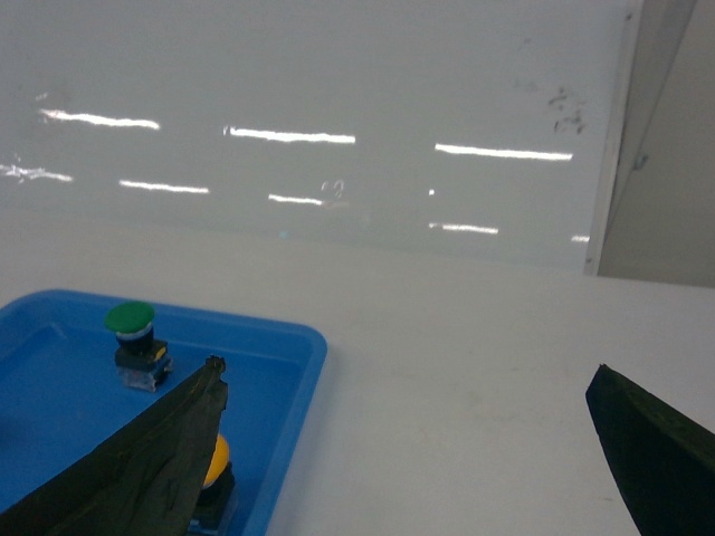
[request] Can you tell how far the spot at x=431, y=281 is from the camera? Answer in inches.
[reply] Looks like 22.5 in.
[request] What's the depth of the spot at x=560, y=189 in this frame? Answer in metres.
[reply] Roughly 0.606 m.
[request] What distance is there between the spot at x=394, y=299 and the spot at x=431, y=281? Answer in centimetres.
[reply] Approximately 6.6 cm.
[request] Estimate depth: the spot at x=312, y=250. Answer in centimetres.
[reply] Around 62.2 cm.
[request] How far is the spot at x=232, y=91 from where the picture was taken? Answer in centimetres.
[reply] The spot at x=232, y=91 sits about 61.6 cm away.
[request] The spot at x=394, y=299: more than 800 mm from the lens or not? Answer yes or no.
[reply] No
